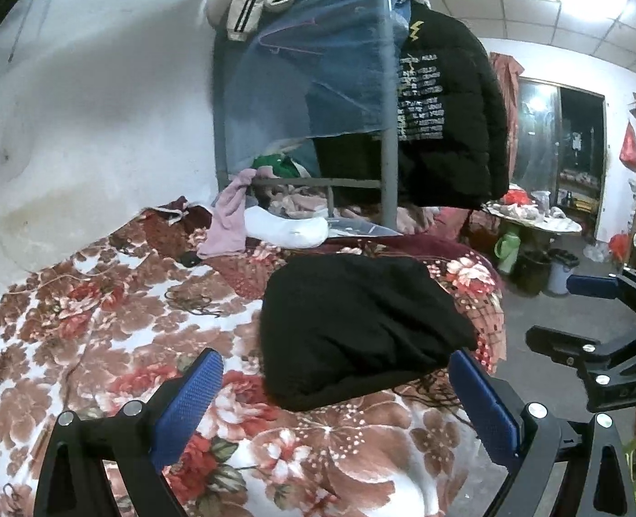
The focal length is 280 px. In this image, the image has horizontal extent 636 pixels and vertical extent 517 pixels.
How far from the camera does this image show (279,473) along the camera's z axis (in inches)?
9.46

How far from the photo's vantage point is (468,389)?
3.40 inches

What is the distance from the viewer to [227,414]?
0.325 metres

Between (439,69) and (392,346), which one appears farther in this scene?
(439,69)

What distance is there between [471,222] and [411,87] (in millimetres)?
2146

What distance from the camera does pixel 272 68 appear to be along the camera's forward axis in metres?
0.887

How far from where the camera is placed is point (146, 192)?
3.286 feet

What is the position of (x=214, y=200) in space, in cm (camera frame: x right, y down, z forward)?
(-46.8, -26.7, 118.6)

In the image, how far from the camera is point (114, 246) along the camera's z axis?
2.807 ft

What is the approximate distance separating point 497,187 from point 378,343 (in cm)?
73.8

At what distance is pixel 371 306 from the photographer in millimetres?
379

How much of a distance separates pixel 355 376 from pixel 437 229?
1018mm

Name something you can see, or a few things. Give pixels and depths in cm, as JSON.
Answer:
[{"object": "bunk frame post", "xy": [389, 155], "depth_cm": 75.9}, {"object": "cluttered table", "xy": [537, 218], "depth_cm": 168.3}, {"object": "hanging black jacket", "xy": [448, 123], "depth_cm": 66.7}, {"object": "floral bed", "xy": [103, 320], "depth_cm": 54.9}, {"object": "black garment", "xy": [353, 324], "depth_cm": 35.2}]

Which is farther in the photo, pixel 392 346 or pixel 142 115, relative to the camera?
pixel 142 115

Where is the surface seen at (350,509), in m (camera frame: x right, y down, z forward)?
(0.028, 0.250, 0.195)

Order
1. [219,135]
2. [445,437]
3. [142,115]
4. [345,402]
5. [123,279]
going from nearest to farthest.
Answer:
[445,437] < [345,402] < [123,279] < [142,115] < [219,135]

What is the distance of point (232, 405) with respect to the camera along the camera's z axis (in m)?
0.343

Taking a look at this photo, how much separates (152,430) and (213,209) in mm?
1121
